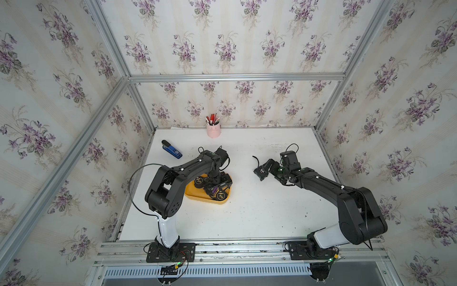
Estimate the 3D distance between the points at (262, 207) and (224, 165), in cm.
29.6
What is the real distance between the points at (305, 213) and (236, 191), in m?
0.353
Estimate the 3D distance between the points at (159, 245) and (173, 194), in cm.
28.5
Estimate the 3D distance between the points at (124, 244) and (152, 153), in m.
0.502
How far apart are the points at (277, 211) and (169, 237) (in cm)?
51.7
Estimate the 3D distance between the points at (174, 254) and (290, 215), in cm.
54.4
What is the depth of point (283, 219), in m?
0.841
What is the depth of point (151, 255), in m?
0.739
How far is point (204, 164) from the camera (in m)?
0.623
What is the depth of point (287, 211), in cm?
87.0
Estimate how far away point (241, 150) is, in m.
1.115
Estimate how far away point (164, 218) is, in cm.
51.1
